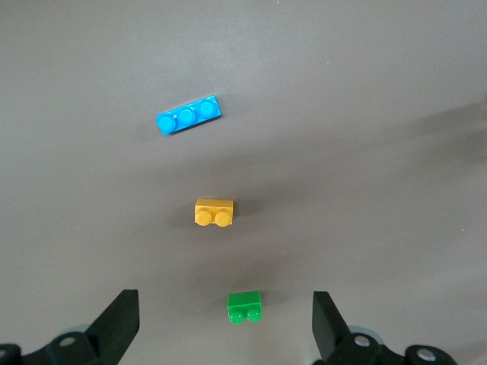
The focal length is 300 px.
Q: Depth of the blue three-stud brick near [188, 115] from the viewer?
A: Around 16.9 inches.
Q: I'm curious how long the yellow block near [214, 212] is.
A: About 2.5 inches.
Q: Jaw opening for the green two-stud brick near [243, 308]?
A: That'd be about 2.5 inches.
